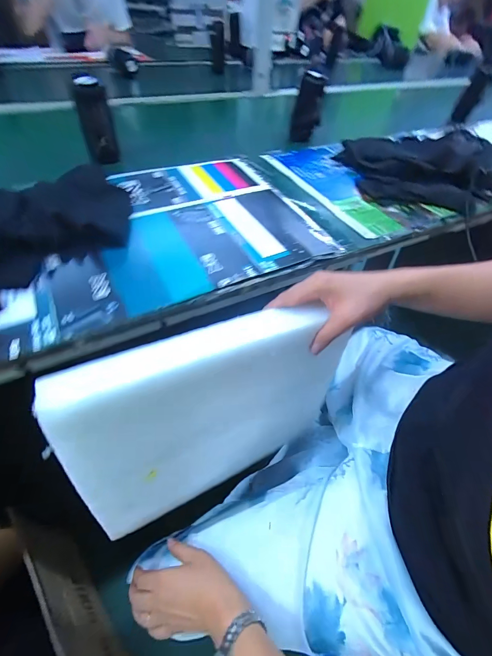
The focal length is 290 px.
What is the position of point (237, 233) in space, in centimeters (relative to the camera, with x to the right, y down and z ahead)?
(-1.3, -15.4, 47.9)

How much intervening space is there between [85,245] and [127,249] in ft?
0.184

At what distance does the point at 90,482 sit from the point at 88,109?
623 mm

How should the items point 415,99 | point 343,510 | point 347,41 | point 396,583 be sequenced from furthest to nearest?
point 347,41
point 415,99
point 343,510
point 396,583

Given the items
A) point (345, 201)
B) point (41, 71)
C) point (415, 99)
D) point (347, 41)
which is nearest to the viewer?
point (345, 201)

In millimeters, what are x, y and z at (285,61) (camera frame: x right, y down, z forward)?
(185, -1245, 1377)

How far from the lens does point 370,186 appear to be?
60.3 cm

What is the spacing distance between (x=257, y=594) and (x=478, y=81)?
4.637 feet

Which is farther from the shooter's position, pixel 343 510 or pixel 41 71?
pixel 41 71

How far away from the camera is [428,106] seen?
4.366ft

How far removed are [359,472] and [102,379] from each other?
349mm

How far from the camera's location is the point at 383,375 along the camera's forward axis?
1.573ft

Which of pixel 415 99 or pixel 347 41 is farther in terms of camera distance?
pixel 347 41

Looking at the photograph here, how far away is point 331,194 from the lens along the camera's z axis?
58.9 centimetres

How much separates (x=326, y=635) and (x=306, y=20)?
207.3 cm

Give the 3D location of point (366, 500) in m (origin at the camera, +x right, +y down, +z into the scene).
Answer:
(0.155, 0.221, 0.378)

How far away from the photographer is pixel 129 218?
0.484 meters

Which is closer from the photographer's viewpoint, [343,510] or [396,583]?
[396,583]

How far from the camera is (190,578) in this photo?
13.91 inches

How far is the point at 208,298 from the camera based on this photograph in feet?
1.299

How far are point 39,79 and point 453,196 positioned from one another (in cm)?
134.7

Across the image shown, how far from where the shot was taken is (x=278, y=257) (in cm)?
44.7

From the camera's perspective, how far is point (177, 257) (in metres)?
0.468
